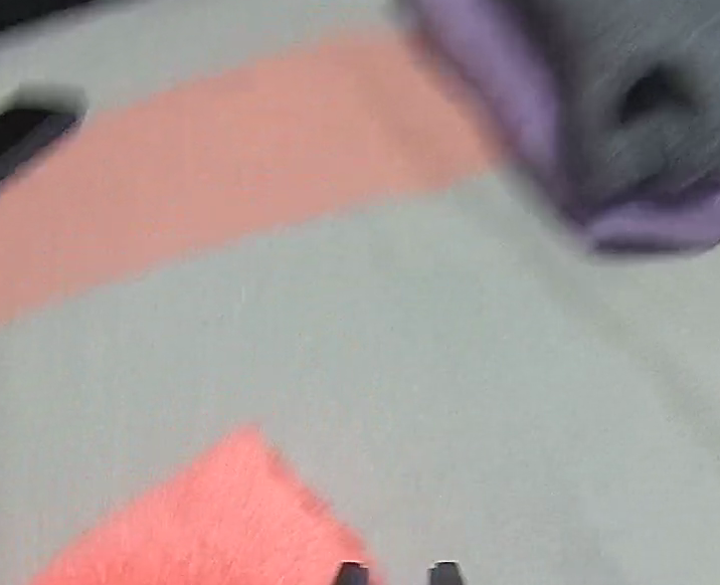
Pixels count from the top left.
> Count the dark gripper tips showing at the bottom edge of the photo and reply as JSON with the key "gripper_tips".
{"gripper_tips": 2}
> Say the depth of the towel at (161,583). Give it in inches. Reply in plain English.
Looks like 7.3 in.
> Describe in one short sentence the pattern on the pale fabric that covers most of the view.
A broad, dull pink stripe runs across the pale grey-green fabric.
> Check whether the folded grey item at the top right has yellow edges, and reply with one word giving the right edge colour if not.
Purple
